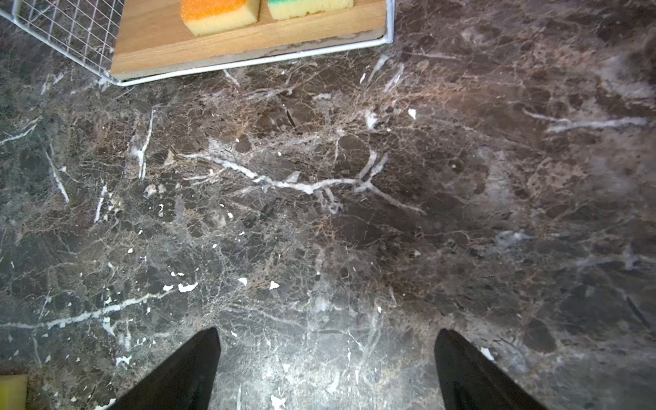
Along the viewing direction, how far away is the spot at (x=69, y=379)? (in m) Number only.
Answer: 0.233
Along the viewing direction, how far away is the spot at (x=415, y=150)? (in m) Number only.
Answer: 0.170
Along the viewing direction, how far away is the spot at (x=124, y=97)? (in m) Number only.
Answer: 0.265
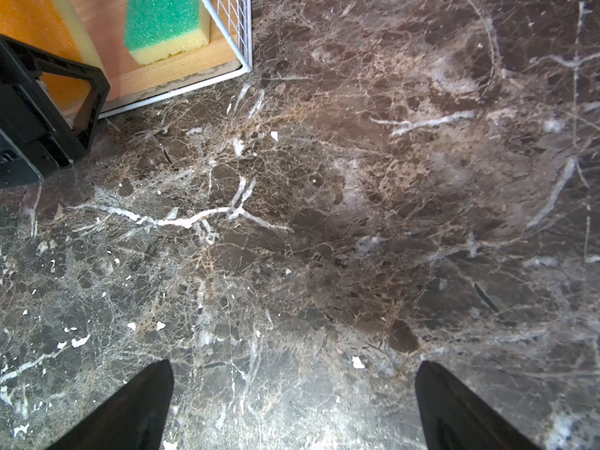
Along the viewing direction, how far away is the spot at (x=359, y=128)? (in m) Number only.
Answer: 0.179
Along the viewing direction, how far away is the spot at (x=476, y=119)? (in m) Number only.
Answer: 0.160
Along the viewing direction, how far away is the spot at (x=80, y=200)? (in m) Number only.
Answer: 0.239
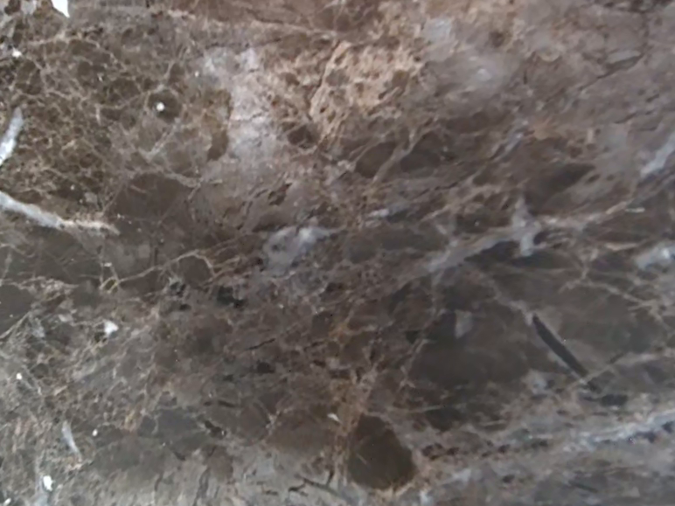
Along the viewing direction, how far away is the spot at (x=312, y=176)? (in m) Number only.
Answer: 0.164
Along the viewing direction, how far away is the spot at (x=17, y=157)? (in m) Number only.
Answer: 0.167
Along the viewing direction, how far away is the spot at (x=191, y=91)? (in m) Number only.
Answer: 0.169
